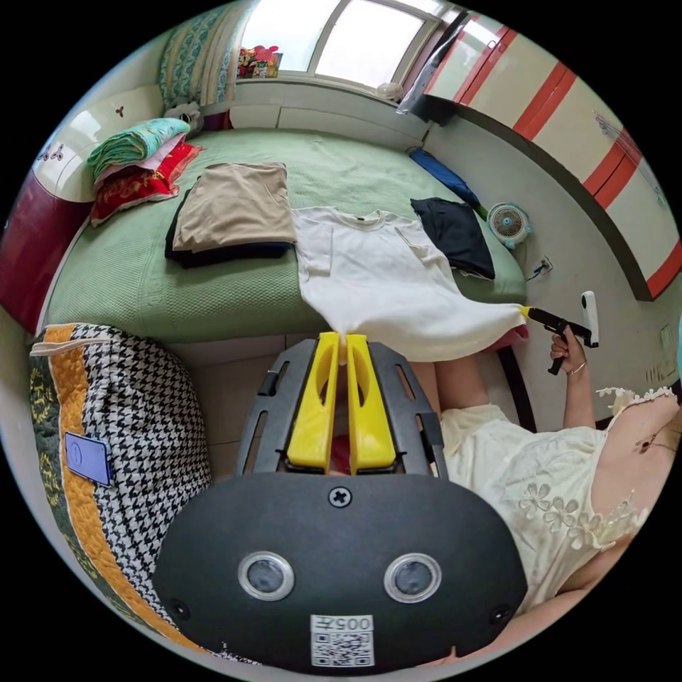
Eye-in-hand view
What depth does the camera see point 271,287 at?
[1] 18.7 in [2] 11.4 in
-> [1]
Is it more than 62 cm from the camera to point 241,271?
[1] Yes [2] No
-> [2]
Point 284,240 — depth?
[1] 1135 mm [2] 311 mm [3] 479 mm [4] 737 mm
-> [3]
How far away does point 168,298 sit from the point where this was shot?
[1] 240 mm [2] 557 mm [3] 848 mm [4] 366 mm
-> [4]
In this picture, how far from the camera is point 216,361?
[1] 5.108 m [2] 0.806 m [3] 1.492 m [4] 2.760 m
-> [2]
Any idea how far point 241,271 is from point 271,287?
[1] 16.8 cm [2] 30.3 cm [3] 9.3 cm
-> [3]
